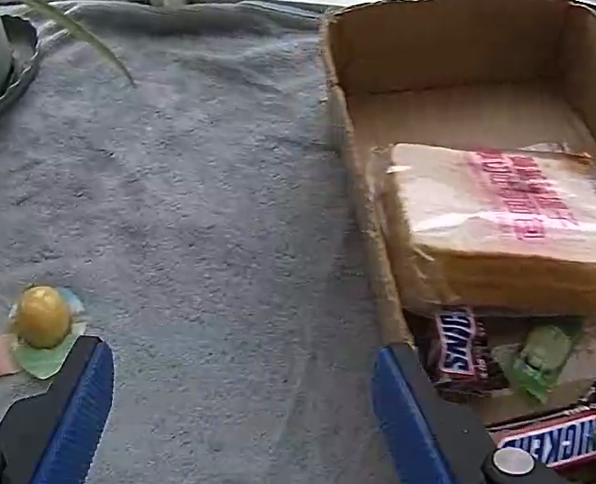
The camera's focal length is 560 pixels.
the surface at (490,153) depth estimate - 25.2 centimetres.
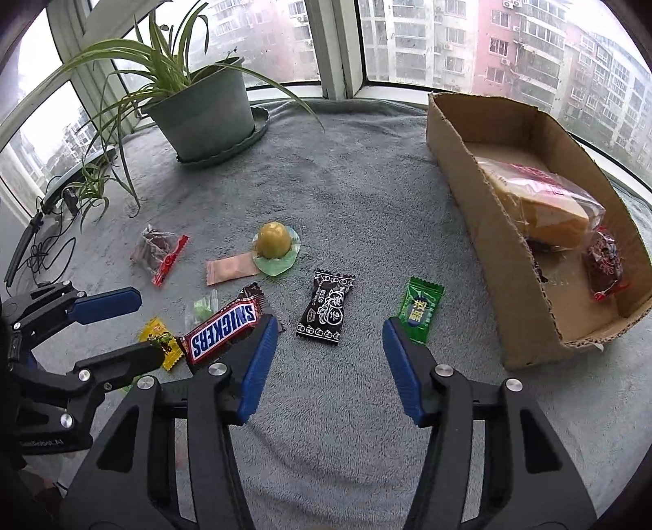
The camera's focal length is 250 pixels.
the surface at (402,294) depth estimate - 16.5 centimetres.
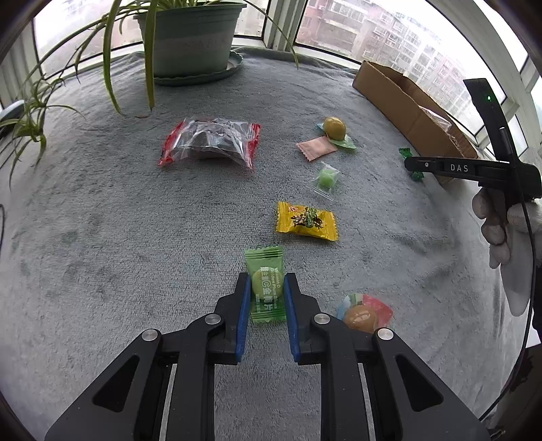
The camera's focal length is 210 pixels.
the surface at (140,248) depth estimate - 12.5 centimetres.
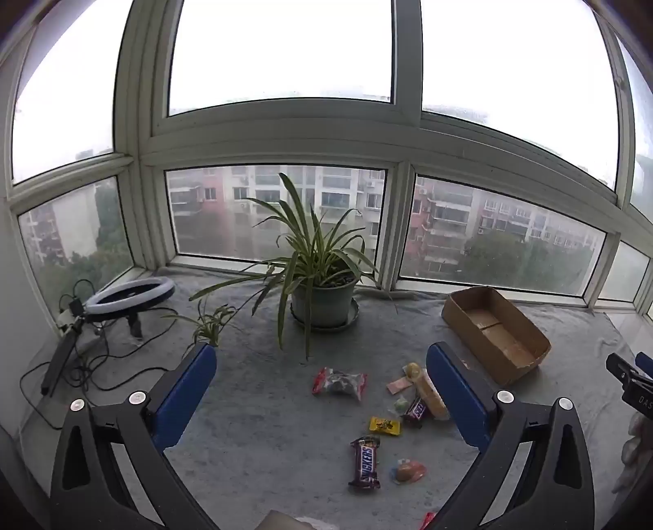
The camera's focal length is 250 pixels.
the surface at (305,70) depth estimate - 42.7 centimetres.
